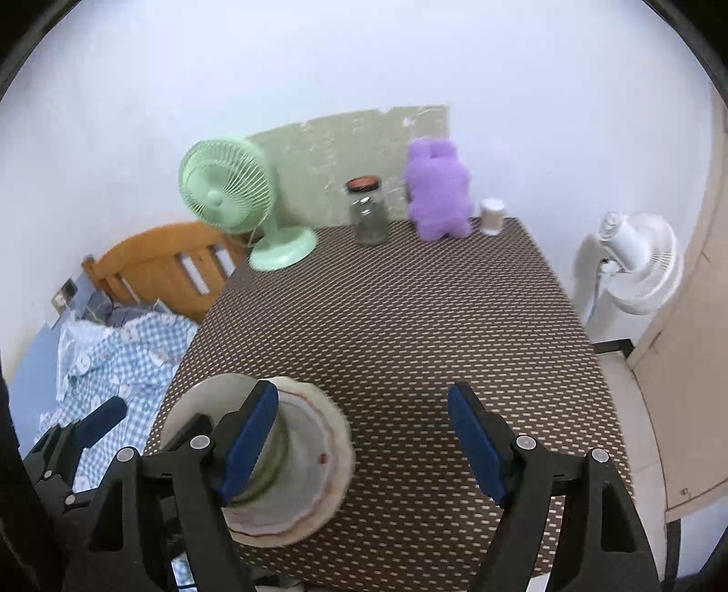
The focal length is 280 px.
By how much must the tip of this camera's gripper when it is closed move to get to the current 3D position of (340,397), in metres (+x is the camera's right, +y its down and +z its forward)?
(-0.029, 0.076, 0.226)

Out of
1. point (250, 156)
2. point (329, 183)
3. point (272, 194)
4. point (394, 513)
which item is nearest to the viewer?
point (394, 513)

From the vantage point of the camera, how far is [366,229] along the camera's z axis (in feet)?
1.84

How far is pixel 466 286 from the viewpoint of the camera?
18.30 inches

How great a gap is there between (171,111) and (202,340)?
23.79 inches

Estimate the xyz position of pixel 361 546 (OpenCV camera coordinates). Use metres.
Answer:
(0.000, 0.244, 0.216)

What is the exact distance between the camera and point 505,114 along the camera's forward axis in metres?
0.45

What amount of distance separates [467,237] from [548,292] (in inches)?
8.73

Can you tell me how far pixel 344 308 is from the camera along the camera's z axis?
47.4 cm

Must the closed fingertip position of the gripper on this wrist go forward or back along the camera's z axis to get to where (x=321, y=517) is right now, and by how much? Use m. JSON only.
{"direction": "forward", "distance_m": 0.081}

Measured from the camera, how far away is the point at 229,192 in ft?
1.41

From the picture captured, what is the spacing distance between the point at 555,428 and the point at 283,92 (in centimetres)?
77.6

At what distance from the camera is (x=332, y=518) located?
0.24 m

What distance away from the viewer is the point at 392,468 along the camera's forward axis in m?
0.28

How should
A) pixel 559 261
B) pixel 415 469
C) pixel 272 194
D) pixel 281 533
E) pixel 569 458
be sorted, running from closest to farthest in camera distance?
pixel 569 458 < pixel 281 533 < pixel 415 469 < pixel 272 194 < pixel 559 261

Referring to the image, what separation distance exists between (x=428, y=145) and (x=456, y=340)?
1.392 feet

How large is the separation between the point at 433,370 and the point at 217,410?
0.876 ft

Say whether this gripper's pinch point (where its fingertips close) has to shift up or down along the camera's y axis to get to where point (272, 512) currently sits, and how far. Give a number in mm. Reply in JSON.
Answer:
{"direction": "down", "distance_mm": 153}

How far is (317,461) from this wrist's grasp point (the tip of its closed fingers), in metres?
0.17

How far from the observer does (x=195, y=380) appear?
411 millimetres

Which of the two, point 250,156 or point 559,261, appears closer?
point 250,156

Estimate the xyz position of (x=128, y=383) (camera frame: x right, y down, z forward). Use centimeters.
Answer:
(-77.1, 23.8, 66.7)

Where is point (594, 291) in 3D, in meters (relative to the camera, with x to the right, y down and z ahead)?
(0.640, -0.055, 0.572)

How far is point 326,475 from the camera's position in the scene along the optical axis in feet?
0.78

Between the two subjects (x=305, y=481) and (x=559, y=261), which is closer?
(x=305, y=481)

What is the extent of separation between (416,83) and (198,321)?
1.08 meters
